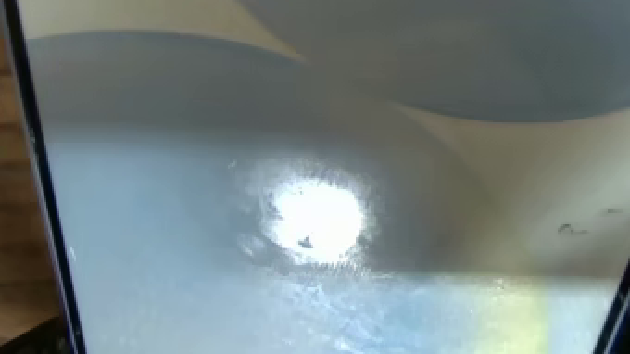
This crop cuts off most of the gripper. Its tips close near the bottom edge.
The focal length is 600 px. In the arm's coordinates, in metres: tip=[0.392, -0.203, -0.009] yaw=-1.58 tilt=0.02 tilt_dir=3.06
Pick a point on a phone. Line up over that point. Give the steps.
Phone: pixel (365, 80)
Spot straight below the gripper: (351, 350)
Gap right in the image ≈ 0.002 m
Gap up in the image ≈ 0.048 m
Image right, in the arm's axes = (cos(yaw), sin(yaw)) = (cos(-1.58), sin(-1.58)) = (-0.009, -1.000)
Image up, in the arm's axes = (-sin(yaw), cos(yaw)) = (1.000, -0.009)
Move = gap right · image right + gap up · image up = 0.002 · (-0.009, -1.000) + 0.048 · (1.000, -0.009) = (0.048, -0.002) m
New position = tip + move = (0.392, -0.203) + (0.048, -0.002) = (0.440, -0.205) m
Length of the move = √(0.048² + (-0.002)²) = 0.048 m
Already lined up (within 0.02 m)? 0.048 ≥ 0.02, so no
